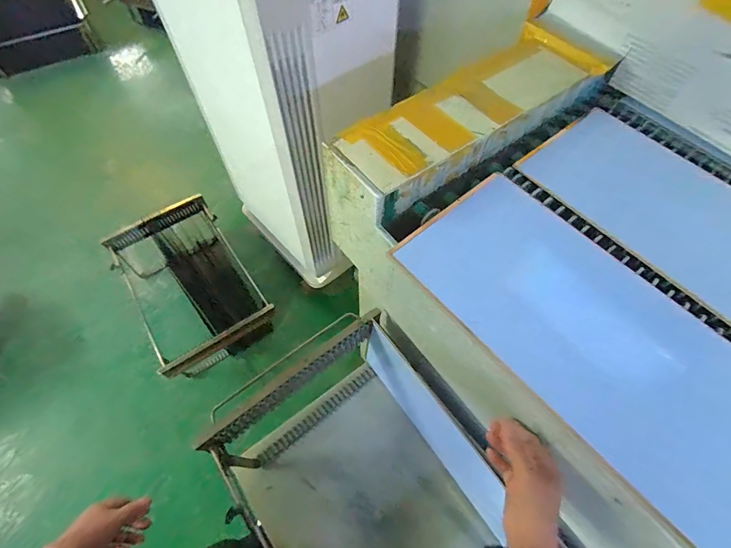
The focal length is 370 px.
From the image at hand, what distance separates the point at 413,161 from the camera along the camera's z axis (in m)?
0.555

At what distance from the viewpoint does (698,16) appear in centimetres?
62.6

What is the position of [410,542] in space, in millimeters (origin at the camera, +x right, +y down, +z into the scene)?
(96, 572, 788)

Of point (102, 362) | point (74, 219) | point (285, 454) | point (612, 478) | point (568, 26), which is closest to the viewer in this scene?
point (612, 478)

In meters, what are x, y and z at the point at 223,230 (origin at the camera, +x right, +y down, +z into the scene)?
(-0.679, -0.208, 1.771)

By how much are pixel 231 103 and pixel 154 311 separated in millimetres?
935

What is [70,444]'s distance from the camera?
4.394ft

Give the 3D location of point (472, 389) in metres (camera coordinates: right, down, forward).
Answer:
(0.189, 0.205, 0.657)

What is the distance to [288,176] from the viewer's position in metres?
1.046

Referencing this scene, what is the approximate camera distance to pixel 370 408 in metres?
0.909

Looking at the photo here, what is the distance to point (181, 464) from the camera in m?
1.346

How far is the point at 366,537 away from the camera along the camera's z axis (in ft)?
2.595

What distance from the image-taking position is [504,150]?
725 mm

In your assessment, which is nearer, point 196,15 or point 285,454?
point 285,454

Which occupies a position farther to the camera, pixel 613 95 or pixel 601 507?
pixel 613 95

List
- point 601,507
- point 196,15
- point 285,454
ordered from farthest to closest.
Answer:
point 196,15, point 285,454, point 601,507

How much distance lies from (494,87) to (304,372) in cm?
63.1

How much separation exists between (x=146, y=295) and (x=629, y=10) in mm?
1846

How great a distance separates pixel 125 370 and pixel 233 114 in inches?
44.27

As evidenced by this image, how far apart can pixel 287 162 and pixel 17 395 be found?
147.4 cm

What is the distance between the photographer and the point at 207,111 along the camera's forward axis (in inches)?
58.07

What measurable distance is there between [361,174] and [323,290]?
3.829 feet

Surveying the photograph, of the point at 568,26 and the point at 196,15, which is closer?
the point at 568,26
